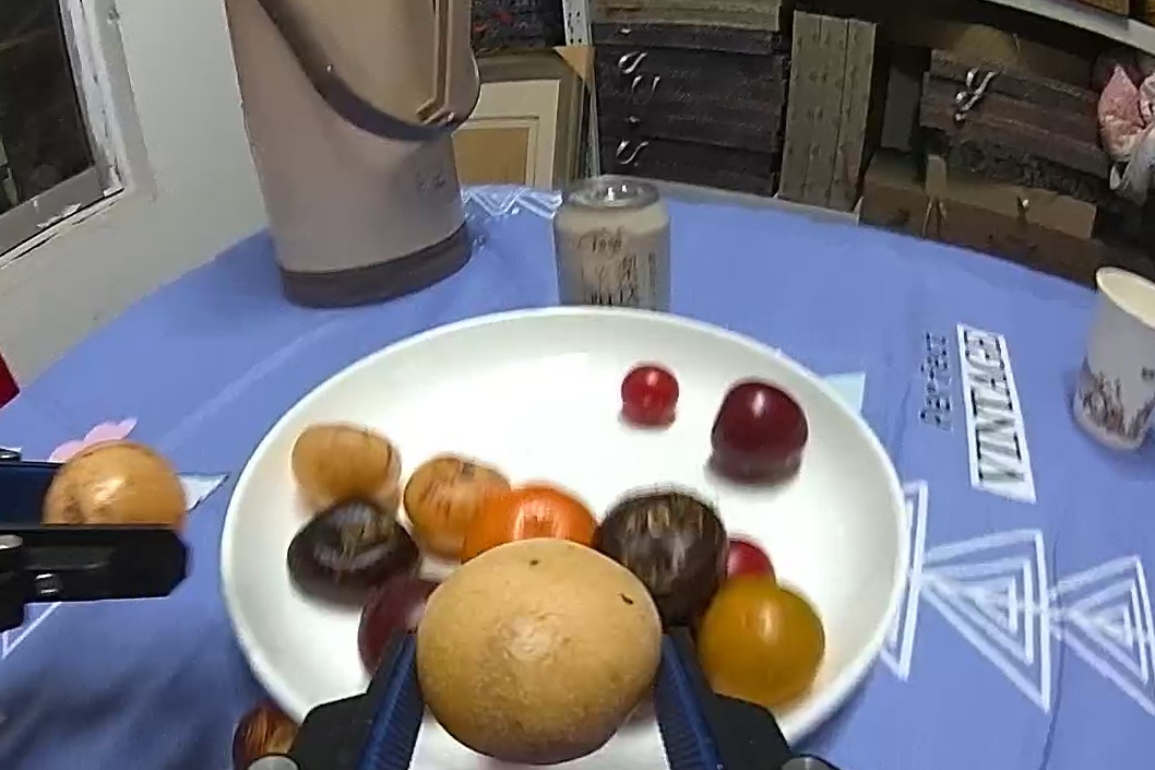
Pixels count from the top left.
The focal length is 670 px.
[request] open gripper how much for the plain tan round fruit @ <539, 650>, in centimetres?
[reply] Approximately 4.1 cm.
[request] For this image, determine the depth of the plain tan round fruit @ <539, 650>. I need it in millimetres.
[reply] Approximately 102 mm.
